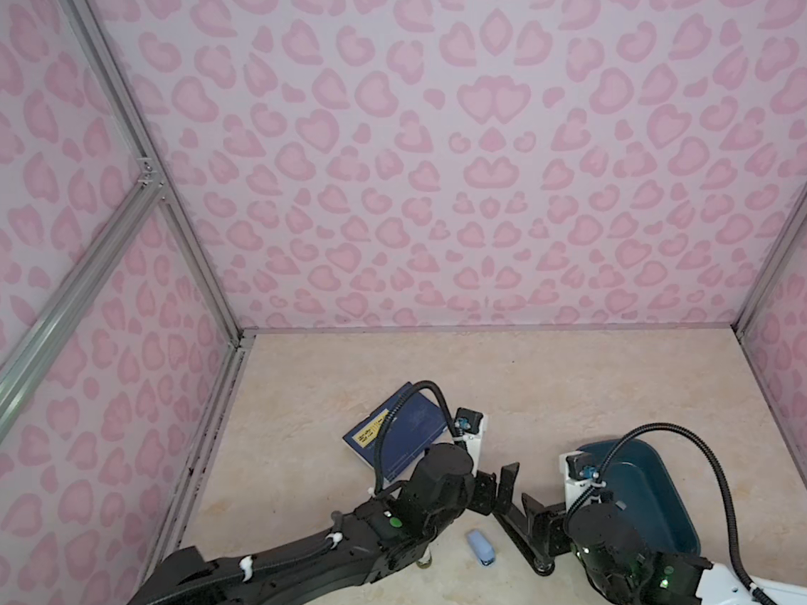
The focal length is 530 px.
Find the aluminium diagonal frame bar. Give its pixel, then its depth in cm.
(40, 346), 67.3 cm
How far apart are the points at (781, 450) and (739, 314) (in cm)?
35.2
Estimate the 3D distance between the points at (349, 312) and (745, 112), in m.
0.869
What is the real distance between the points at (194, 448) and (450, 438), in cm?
53.0
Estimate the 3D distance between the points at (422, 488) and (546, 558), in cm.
33.3
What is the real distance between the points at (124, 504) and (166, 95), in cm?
67.9
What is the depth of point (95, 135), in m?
0.824
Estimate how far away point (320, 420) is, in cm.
108.1
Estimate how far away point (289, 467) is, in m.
1.013
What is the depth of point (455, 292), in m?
1.192
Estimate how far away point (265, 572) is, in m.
0.484
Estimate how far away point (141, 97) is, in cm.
87.1
